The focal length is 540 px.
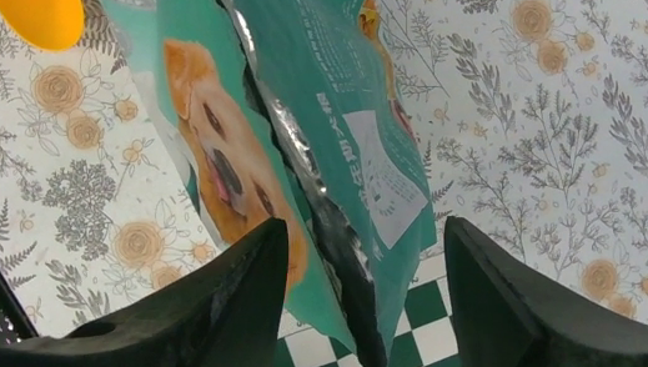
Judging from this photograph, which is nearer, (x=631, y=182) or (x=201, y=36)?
(x=201, y=36)

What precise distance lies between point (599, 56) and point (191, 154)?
1.370 feet

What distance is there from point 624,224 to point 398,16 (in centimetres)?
30.2

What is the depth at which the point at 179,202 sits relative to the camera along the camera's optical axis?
48.3 cm

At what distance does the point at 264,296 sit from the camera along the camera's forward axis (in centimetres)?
11.7

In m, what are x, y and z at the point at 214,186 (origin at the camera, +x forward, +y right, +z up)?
(0.265, -0.052, -0.001)

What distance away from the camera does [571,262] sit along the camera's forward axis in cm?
51.3

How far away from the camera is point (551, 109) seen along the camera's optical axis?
0.50 m

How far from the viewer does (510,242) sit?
0.51 metres

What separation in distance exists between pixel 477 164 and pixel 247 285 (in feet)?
1.41

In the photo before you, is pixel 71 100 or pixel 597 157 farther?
pixel 597 157

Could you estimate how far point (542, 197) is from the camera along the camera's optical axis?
506 millimetres

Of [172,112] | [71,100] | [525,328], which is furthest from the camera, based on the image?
[71,100]

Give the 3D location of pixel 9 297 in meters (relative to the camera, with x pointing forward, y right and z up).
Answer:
(0.482, -0.265, -0.096)

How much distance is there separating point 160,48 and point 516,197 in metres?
0.37

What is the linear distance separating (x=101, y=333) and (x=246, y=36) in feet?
0.25

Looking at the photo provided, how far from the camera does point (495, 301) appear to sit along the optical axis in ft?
0.30

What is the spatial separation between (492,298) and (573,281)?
1.578 ft

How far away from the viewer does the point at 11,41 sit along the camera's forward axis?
0.47m

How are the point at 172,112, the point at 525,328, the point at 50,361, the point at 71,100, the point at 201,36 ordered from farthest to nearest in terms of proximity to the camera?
the point at 71,100 > the point at 172,112 > the point at 201,36 > the point at 525,328 > the point at 50,361

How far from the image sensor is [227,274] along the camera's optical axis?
0.10 m

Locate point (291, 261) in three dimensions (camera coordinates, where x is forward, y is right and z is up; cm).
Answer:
(20.2, -1.2, -2.9)

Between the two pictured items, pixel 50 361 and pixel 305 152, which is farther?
pixel 305 152
